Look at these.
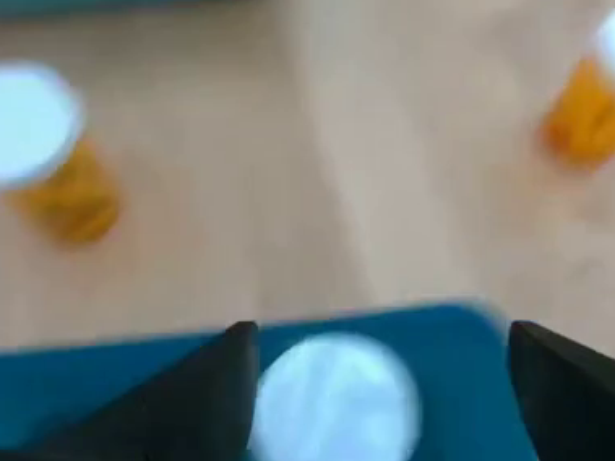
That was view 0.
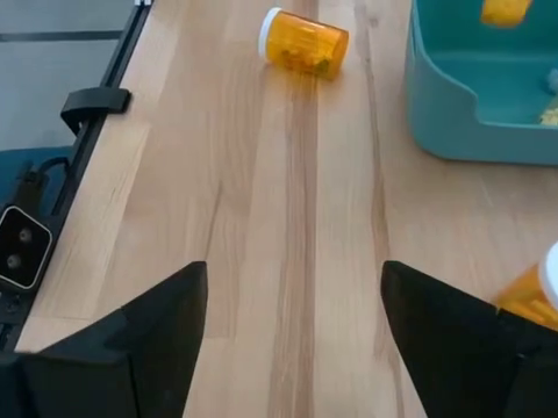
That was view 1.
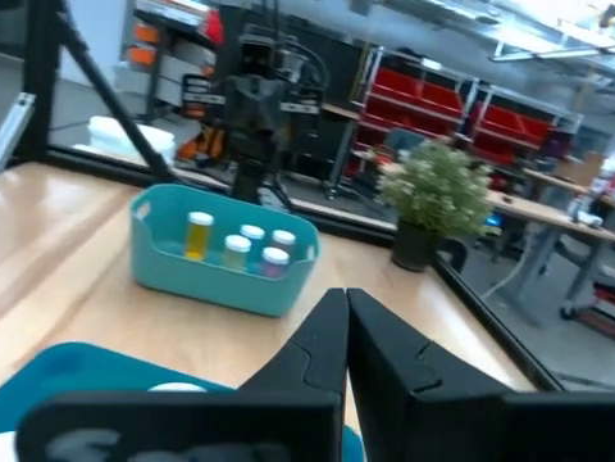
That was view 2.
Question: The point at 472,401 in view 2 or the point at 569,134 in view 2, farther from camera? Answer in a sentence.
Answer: When the point at 472,401 in view 2 and the point at 569,134 in view 2 are compared by camera distance, the farther is the point at 569,134 in view 2.

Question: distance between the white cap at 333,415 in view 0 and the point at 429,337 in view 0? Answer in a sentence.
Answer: The 3D distance between the white cap at 333,415 in view 0 and the point at 429,337 in view 0 comes to 40 mm.

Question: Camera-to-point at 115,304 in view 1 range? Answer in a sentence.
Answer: The point at 115,304 in view 1 sits 235 mm from the camera.

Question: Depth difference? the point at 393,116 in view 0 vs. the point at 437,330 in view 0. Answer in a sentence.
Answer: The point at 393,116 in view 0 is more remote from the camera than the point at 437,330 in view 0 by 101 mm.

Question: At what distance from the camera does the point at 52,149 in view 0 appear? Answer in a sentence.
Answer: From the lens, the point at 52,149 in view 0 is about 175 mm away.

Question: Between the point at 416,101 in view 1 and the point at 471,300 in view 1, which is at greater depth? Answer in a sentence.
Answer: Checking the point at 416,101 in view 1 against the point at 471,300 in view 1, the farther from the camera turns out to be the point at 416,101 in view 1.

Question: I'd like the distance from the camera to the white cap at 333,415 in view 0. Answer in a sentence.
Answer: The white cap at 333,415 in view 0 sits 142 mm from the camera.

